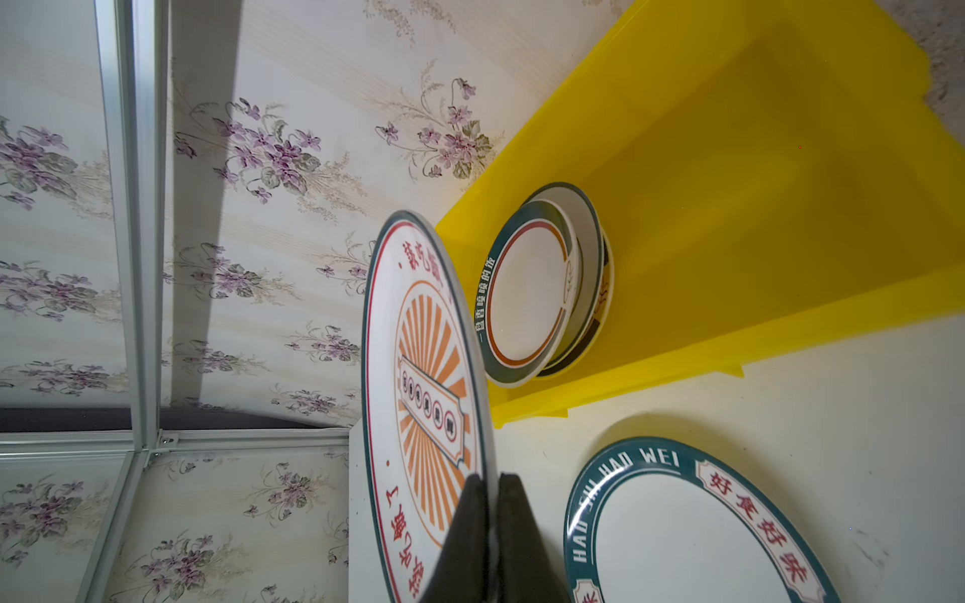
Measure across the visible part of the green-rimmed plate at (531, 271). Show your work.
True span ~ 17.2 cm
Edges: (498, 384), (554, 203)
Apparent span = sqrt((554 - 498)**2 + (384 - 203)**2) = 189 px
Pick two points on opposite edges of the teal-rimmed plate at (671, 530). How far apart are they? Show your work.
True span ~ 16.1 cm
Edges: (565, 520), (787, 520)
Apparent span = 787 - 565 = 222 px
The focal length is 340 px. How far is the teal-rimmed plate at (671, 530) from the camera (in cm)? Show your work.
Depth = focal length * true span / apparent span = 340 * 16.1 / 222 = 24.7 cm
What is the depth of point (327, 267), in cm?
51.2
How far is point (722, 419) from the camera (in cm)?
23.6
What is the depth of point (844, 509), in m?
0.18
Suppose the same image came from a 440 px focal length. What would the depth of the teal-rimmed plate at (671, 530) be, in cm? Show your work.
Depth = focal length * true span / apparent span = 440 * 16.1 / 222 = 31.9 cm
